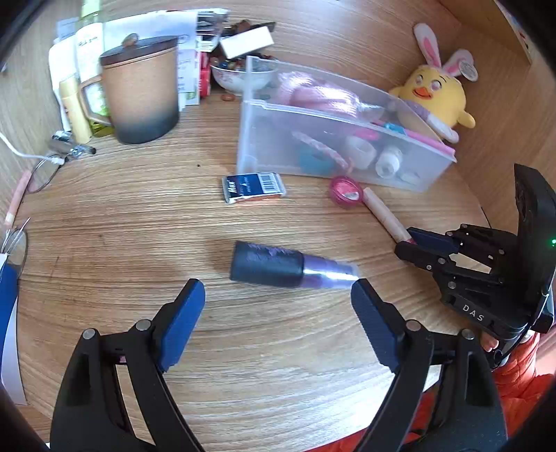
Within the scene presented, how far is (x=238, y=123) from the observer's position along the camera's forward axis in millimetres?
245

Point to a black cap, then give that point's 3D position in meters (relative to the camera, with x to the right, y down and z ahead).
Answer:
[288, 267], at (0.006, 0.026, 0.126)

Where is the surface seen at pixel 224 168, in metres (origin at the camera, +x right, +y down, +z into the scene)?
(-0.051, -0.054, 0.197)

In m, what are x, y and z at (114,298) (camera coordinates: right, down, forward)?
(-0.115, 0.051, 0.111)

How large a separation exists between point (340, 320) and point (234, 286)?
78 mm

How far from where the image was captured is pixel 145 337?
0.199 feet

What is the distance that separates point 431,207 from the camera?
0.239 m

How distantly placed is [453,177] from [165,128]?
500 mm

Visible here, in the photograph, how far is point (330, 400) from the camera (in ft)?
0.337

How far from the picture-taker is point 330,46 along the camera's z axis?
0.957 feet

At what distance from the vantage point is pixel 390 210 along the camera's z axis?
0.213 meters

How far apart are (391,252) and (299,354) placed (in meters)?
0.126

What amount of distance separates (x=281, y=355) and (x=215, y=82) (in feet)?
1.260

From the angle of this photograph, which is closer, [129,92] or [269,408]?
[269,408]

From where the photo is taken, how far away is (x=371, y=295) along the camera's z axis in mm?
91

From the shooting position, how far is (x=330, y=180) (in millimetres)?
216

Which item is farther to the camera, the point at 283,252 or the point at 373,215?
the point at 373,215

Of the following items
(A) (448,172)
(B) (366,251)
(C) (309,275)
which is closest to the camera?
(C) (309,275)
